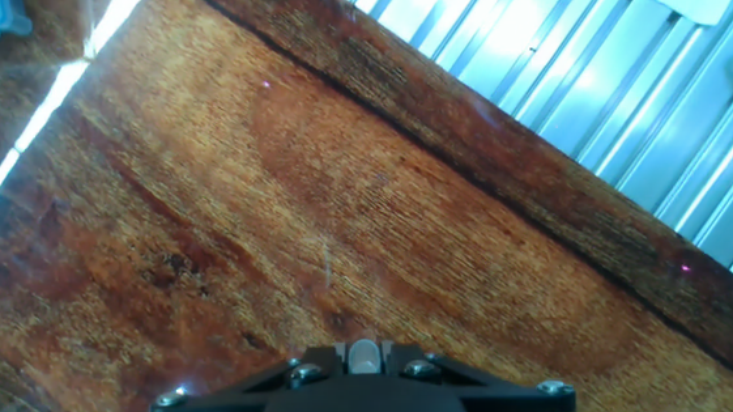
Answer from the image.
Operator: What's the range from the camera to the spot at pixel column 721, row 332?
Robot: About 0.487 m
Operator: what is distance of the spot at pixel column 288, row 64 to the camera
Robot: About 0.475 m
Operator: distance from the spot at pixel column 548, row 139 to the spot at pixel column 677, row 334?
Robot: About 0.192 m
Operator: Estimate how far from the lens the spot at pixel column 143, row 84 is.
Robot: About 0.477 m
Operator: please estimate depth for the spot at pixel column 548, row 139
Robot: About 0.479 m
